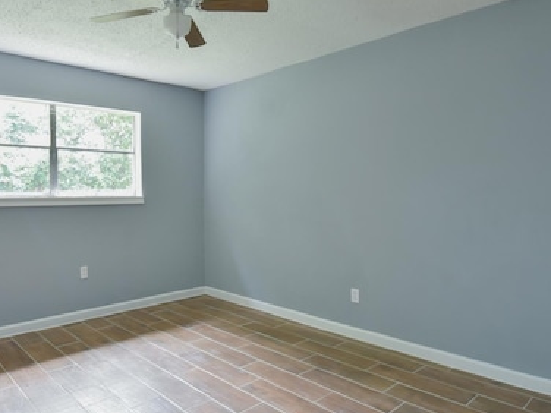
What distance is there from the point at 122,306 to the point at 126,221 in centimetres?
85

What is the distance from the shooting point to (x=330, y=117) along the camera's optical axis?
12.4 ft

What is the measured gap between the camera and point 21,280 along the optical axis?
3383 mm

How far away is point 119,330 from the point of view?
361cm

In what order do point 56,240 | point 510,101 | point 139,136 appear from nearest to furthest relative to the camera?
point 510,101 < point 56,240 < point 139,136

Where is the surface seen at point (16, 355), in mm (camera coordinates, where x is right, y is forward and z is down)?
(-1935, 2964, 1116)

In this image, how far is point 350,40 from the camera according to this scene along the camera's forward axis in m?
3.43

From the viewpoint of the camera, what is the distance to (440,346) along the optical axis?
10.8 feet

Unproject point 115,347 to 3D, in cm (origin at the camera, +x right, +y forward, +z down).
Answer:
(-126, 322, 110)

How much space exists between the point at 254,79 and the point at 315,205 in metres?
1.50

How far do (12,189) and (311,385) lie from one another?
9.35ft

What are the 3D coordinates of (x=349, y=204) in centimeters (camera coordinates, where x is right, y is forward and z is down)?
(59, 370, -3)

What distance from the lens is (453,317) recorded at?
3.22 m

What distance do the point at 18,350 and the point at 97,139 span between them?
2.03 metres

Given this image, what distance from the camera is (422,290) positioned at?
3.35 metres

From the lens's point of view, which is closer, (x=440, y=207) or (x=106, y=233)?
(x=440, y=207)

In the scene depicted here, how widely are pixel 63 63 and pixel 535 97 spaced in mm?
3666

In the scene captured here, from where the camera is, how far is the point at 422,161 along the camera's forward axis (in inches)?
130

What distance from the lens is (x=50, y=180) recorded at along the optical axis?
11.8ft

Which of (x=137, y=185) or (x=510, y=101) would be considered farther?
(x=137, y=185)

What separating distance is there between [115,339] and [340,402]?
1.85 meters

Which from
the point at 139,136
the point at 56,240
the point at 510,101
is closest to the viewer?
the point at 510,101

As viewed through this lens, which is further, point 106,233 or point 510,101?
point 106,233
